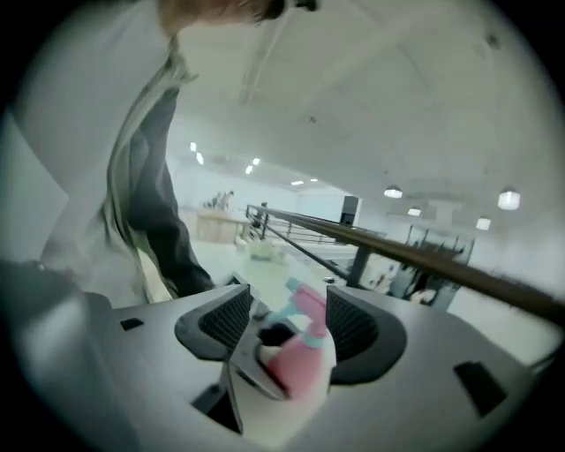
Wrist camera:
**Figure out whether the point at 272,307 or the point at 229,305 is nearer the camera.**
The point at 229,305.

**If I'm looking through this camera, how far away is the point at 212,297?**
6.3 centimetres.

**Which sits in front relative to the camera, the point at 236,335 or the point at 370,313?**
The point at 370,313.

**Estimate the real-world distance between the point at 229,305 and the point at 212,297.**
1.0 centimetres.

**Estimate, in the real 3D scene, the distance from the point at 370,313 to the point at 236,335.**
8.1 centimetres.

